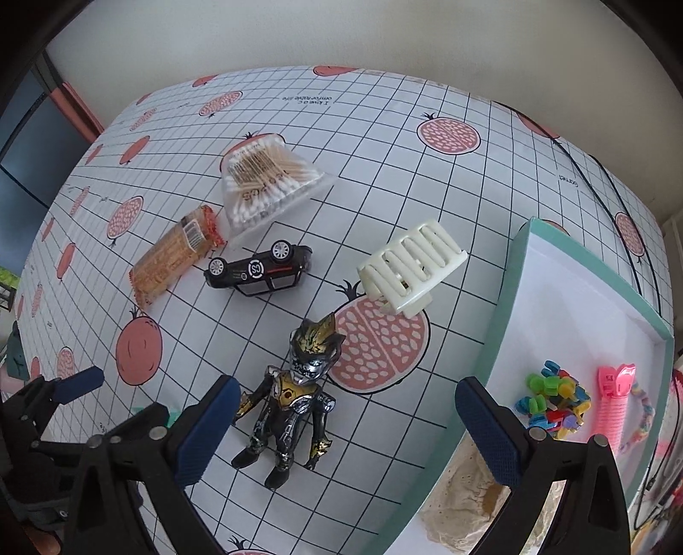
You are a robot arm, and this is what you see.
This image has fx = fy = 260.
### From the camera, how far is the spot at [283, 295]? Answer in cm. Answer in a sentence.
From where the picture was taken, the spot at [283, 295] is about 19.0 cm away.

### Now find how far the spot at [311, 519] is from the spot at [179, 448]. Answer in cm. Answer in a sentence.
From the spot at [179, 448] to the spot at [311, 519] it is 14.6 cm.

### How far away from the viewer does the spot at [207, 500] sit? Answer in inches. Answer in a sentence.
The z-distance from the camera to the spot at [207, 500] is 5.3 in.

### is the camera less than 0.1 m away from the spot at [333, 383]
no

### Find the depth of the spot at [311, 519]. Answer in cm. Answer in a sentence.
From where the picture was taken, the spot at [311, 519] is about 13.6 cm away.

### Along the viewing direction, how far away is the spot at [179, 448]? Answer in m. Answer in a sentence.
In camera coordinates, the spot at [179, 448] has a depth of 0.054 m.

